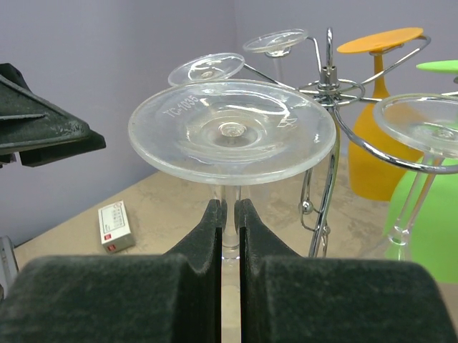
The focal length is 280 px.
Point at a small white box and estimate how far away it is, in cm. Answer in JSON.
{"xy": [117, 237], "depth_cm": 53.0}
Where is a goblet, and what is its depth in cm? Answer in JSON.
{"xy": [430, 132], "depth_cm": 13.5}
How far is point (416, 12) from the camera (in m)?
0.493
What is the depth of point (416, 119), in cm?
14.5
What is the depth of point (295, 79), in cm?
75.7
